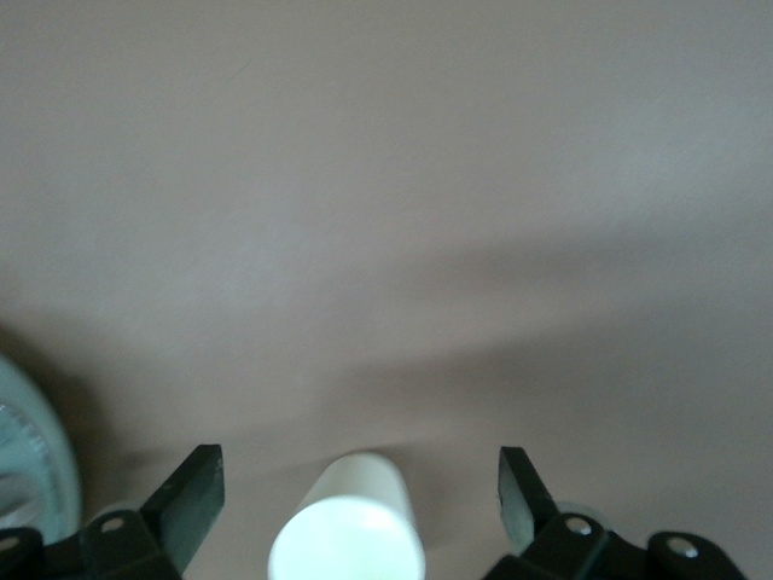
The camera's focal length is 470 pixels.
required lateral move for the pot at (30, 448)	left
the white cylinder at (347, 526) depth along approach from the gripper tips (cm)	6.3
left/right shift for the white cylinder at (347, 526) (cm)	1.1 to the left
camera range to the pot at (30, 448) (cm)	26.6
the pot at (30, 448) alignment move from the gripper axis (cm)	19.5 to the left and 3.4 down
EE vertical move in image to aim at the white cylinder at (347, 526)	down
